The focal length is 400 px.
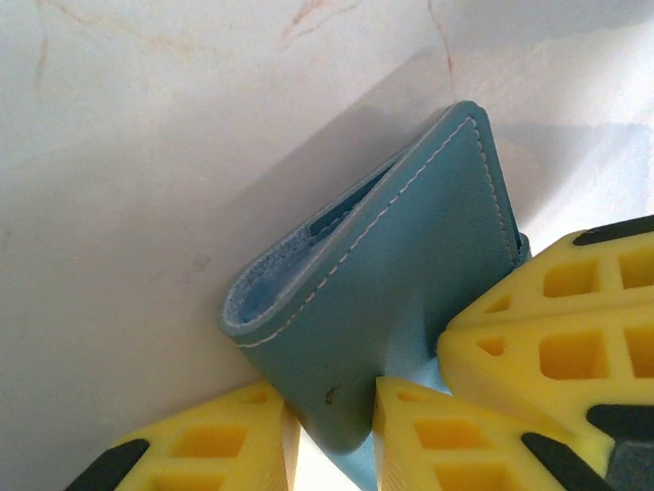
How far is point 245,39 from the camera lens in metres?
0.068

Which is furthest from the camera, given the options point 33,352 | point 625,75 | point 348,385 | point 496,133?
point 625,75

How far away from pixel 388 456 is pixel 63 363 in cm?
5.5

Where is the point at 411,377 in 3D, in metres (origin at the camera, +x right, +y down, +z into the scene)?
(0.020, 0.031, 0.095)

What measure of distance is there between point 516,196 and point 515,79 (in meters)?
0.036

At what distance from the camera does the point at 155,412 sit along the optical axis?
75 millimetres

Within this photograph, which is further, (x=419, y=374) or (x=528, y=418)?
(x=419, y=374)

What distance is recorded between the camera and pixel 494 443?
61mm

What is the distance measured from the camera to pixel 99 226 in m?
0.062

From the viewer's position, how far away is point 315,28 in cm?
7.5

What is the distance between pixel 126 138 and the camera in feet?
0.201

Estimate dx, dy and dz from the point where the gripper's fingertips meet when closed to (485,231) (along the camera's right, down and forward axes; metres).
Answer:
(0.037, -0.038, 0.003)

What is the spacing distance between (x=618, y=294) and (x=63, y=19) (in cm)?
10.1

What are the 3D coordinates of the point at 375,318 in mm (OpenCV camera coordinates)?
(10, 15, 81)

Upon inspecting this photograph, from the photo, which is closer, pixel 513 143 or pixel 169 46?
pixel 169 46

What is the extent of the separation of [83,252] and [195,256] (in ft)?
0.058

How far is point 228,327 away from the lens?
67 mm

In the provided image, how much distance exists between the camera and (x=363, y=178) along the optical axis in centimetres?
9.0

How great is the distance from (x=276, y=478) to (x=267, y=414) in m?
0.011

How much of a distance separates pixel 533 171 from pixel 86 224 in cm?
12.9

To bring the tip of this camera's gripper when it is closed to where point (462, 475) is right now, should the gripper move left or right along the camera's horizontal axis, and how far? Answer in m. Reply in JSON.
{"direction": "right", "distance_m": 0.018}

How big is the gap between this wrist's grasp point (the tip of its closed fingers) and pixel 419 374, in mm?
21

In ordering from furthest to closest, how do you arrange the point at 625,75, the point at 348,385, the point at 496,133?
the point at 625,75 > the point at 496,133 > the point at 348,385

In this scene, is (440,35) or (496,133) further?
(496,133)

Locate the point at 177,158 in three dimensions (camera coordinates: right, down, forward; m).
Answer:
(-0.025, -0.014, 0.066)

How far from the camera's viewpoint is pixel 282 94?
2.93 inches

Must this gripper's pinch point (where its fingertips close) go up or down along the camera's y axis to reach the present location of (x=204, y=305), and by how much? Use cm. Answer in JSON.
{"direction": "up", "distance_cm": 2.4}
